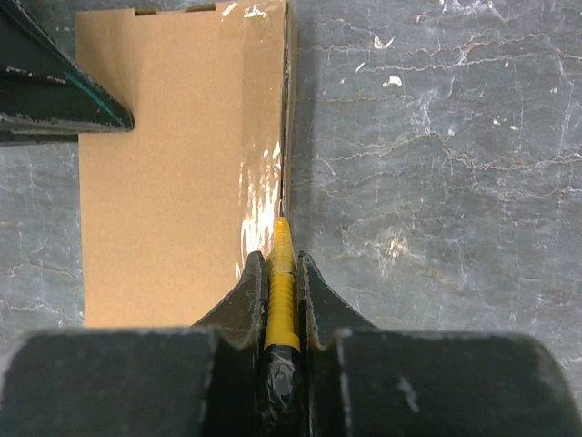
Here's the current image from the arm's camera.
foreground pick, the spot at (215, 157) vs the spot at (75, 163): spot at (215, 157)
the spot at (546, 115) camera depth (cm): 20.4
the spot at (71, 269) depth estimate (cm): 26.5
